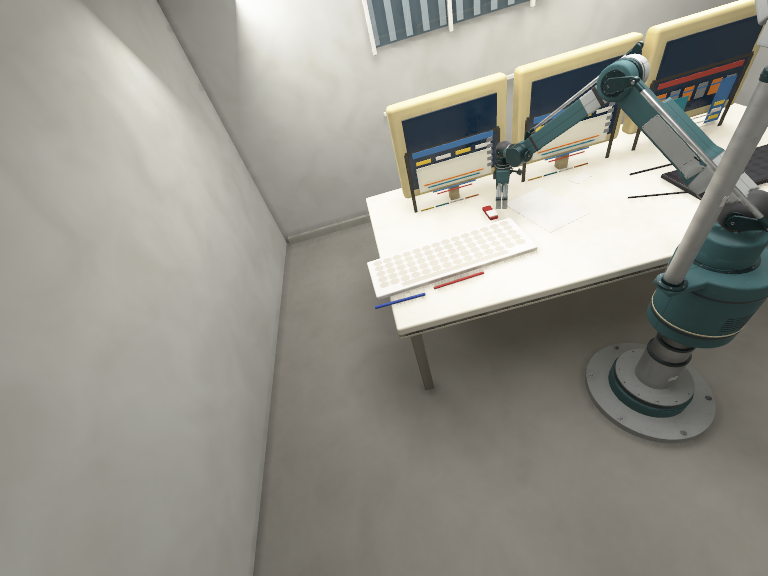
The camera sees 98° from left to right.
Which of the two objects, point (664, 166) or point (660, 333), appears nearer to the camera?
point (660, 333)

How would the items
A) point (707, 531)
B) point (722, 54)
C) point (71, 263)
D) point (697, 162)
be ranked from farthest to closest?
1. point (722, 54)
2. point (707, 531)
3. point (71, 263)
4. point (697, 162)

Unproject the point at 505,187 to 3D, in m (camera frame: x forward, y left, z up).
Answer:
(1.831, -0.665, 0.550)

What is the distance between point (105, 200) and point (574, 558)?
2466 mm

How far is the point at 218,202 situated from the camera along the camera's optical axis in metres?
2.35

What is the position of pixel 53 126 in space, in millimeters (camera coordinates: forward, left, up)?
(1226, 1211, 592)

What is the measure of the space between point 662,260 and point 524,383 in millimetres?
947

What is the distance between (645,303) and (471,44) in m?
2.37

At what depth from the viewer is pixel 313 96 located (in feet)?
9.15

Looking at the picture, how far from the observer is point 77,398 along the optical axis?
1047 millimetres

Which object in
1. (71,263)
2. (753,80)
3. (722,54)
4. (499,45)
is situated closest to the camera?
(71,263)

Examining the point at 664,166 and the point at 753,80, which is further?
the point at 753,80

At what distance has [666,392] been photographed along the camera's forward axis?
1.65m

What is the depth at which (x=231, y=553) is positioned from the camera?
5.022ft

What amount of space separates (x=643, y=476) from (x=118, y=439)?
86.33 inches

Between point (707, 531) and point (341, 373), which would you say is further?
point (341, 373)

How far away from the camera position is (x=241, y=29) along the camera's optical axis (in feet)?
7.99

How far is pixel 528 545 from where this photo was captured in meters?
1.49

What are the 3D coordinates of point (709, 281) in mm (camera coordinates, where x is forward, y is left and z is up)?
(1131, -1100, 22)

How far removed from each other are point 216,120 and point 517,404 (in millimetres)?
3042

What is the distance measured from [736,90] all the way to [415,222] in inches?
80.21

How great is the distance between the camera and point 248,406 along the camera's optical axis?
79.26 inches

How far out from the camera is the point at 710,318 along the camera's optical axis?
120.5cm
